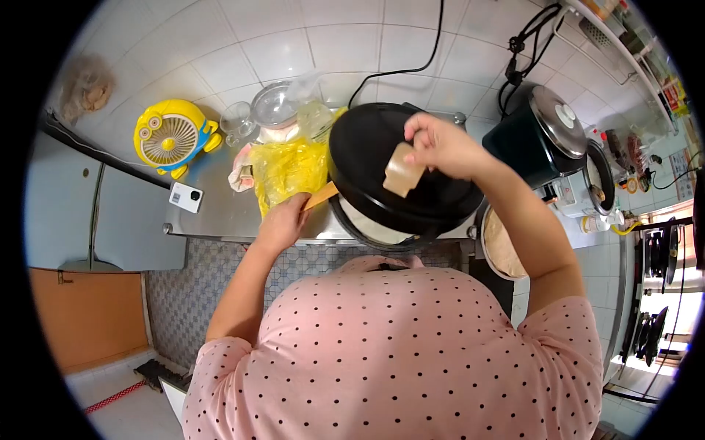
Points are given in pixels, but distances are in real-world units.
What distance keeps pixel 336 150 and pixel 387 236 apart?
0.248 meters

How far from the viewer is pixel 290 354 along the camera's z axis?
18.4 centimetres

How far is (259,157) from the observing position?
49.3cm

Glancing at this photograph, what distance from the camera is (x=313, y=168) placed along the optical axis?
53.6 centimetres

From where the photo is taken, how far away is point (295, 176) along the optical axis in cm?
55.1

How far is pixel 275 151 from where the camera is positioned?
0.504 m

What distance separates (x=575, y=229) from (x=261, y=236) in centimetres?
97.4

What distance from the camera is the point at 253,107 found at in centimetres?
46.5

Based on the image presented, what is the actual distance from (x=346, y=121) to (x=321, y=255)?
1.042 meters

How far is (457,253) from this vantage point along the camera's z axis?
139.5cm

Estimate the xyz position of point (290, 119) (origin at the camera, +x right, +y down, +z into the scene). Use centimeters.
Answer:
(-18.1, -23.6, 47.0)

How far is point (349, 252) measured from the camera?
4.495ft

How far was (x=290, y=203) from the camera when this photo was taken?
0.374 meters

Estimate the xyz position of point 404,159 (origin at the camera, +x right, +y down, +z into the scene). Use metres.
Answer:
(0.050, -0.084, 0.304)

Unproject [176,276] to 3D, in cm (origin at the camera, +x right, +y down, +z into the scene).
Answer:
(-150.4, 44.4, 125.3)

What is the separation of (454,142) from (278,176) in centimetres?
42.5

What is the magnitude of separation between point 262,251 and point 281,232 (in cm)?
4.5

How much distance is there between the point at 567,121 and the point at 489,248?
15.89 inches
